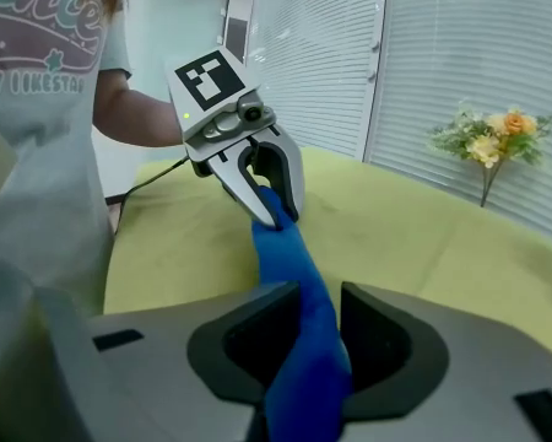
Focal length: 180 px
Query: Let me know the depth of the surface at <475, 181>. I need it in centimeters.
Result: 27.0 centimeters
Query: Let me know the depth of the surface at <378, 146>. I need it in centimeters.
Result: 48.0 centimeters
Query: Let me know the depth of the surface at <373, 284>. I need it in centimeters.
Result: 15.2 centimeters
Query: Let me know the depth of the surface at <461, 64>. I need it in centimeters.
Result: 19.2 centimeters
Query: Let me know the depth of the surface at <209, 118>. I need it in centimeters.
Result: 16.5 centimeters
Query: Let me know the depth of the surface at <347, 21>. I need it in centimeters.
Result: 38.7 centimeters
